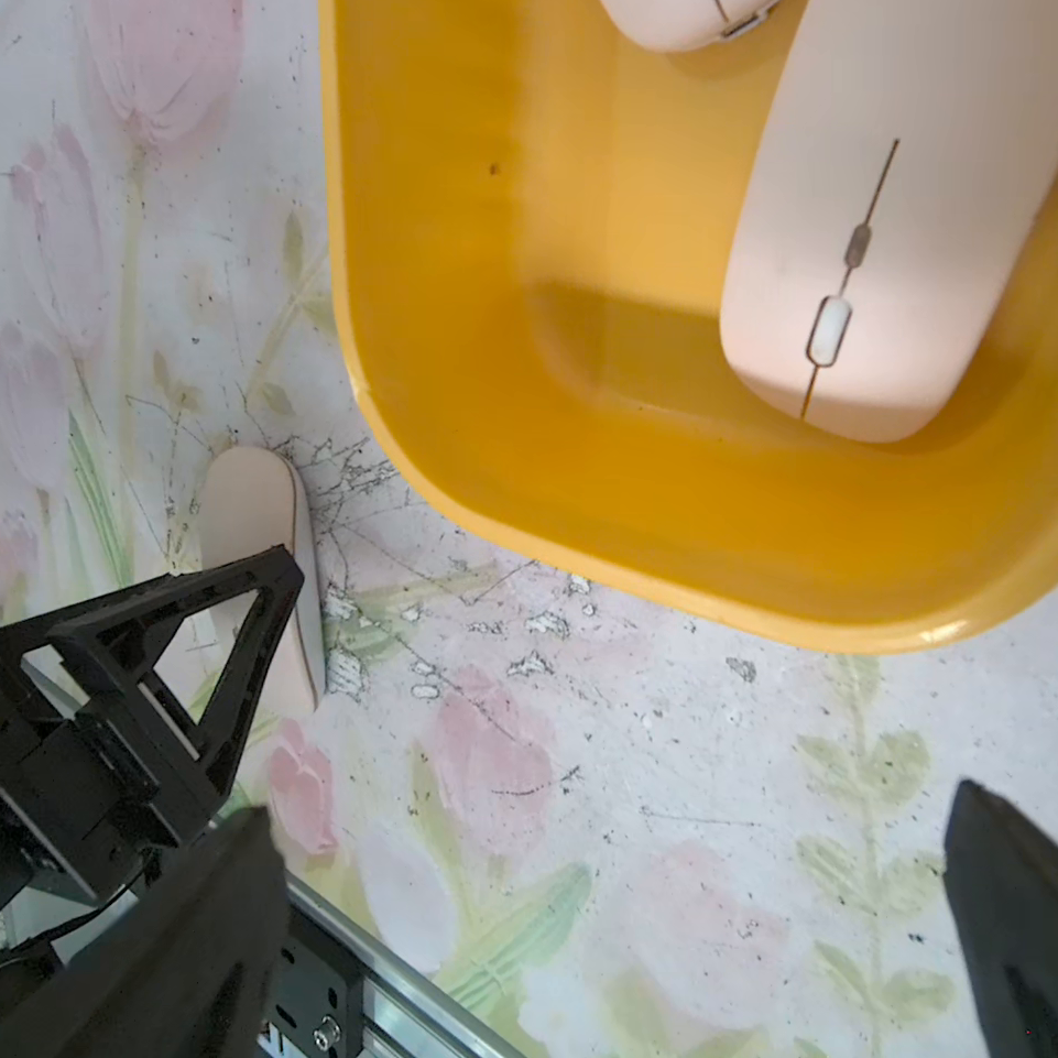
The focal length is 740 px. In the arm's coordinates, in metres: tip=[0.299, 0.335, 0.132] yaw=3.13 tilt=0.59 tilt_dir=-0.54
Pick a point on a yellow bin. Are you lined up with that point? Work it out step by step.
Yellow bin: at (535, 156)
Spot straight below the gripper: (836, 555)
Gap right in the picture ~ -0.086 m
Gap up in the picture ~ 0.099 m
Picture right, in the arm's axes = (cos(yaw), sin(yaw)) = (cos(3.13), sin(3.13)) = (-1.000, 0.012)
Picture up, in the arm's axes = (-sin(yaw), cos(yaw)) = (-0.012, -1.000)
Move = gap right * picture right + gap up * picture up = -0.086 * (-1.000, 0.012) + 0.099 * (-0.012, -1.000) = (0.085, -0.100) m
New position = tip + move = (0.299, 0.335) + (0.085, -0.100) = (0.384, 0.235) m
Length of the move = sqrt(0.085**2 + (-0.100)**2) = 0.131 m
Lined up (within 0.02 m)? 0.131 >= 0.02, so no
